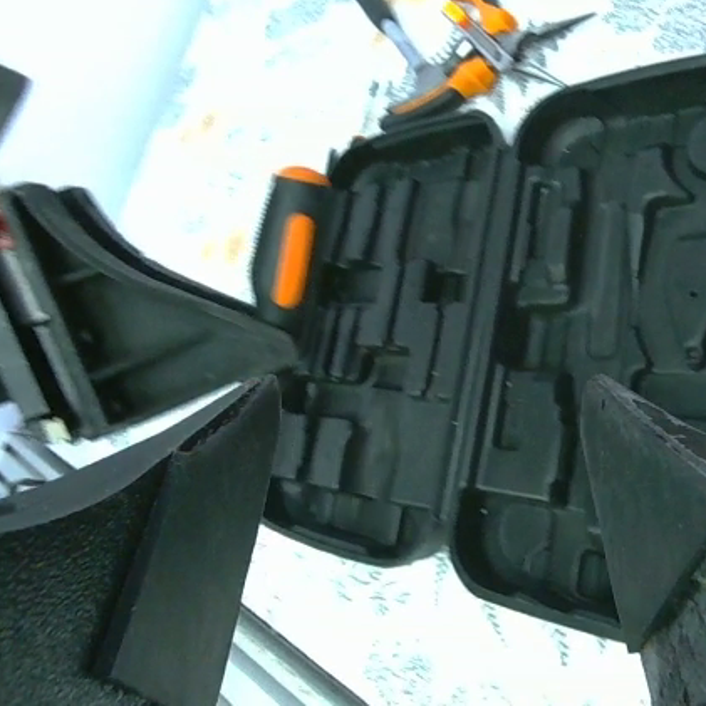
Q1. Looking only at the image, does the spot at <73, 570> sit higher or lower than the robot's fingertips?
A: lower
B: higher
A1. A

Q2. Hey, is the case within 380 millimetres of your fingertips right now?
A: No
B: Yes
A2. B

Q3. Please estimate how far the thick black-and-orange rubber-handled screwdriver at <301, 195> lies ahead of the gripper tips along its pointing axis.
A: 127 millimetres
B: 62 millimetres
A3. A

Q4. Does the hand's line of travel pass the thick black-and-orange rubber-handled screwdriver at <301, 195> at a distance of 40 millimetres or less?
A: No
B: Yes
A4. A

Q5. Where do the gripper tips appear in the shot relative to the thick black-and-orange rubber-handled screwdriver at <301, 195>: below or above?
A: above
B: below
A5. B

